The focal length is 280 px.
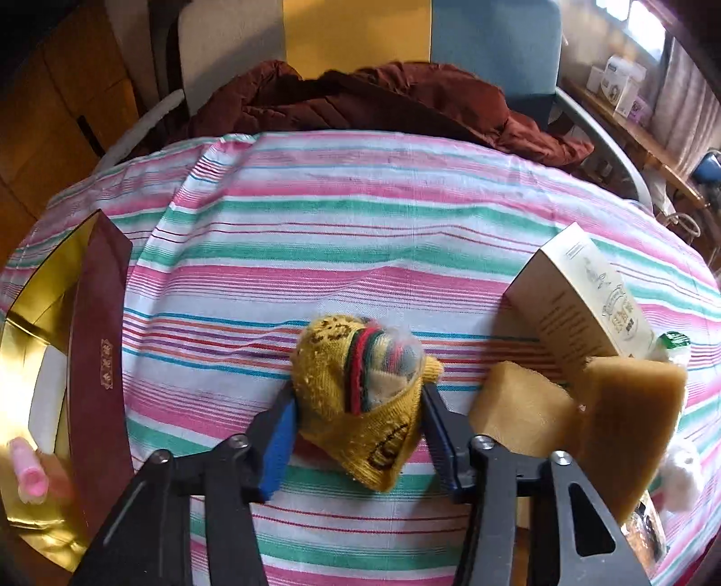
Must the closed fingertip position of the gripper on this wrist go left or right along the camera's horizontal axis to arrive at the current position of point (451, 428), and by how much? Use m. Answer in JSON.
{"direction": "right", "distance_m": 0.030}

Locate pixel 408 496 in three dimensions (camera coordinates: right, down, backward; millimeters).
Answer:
(25, 91, -117)

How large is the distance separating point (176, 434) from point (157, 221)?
19.3 cm

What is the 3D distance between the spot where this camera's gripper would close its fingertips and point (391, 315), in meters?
0.049

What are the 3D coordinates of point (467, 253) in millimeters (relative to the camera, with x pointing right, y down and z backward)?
(73, -42, -174)

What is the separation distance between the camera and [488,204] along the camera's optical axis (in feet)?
0.637

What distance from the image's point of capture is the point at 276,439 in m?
0.083

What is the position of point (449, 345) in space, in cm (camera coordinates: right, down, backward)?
(5.1, 1.6, -15.0)

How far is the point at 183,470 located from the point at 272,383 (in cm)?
8.0

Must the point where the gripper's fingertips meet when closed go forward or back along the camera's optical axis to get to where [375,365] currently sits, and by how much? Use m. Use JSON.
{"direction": "back", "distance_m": 0.033}

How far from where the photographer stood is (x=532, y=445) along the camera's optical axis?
0.311 ft

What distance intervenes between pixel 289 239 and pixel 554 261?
165 mm

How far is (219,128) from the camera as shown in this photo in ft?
1.052

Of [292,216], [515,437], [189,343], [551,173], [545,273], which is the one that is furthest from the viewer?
[551,173]

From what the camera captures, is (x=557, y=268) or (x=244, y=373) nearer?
(x=557, y=268)

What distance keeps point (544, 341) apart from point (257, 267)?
0.192 metres

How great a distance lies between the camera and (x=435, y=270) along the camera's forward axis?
0.169m

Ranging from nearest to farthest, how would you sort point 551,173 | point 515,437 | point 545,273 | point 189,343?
1. point 515,437
2. point 545,273
3. point 189,343
4. point 551,173

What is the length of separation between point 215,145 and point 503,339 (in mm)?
341

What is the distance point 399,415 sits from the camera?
0.099 meters

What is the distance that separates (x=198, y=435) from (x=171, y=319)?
0.081 meters

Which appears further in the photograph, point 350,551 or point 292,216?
point 292,216

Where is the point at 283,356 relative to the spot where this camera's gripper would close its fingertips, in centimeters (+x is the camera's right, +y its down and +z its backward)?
(-4.3, -1.4, -1.8)

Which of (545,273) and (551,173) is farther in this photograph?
(551,173)

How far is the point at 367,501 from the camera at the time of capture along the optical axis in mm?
116

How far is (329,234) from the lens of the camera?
0.182 metres

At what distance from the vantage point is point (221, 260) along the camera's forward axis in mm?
176
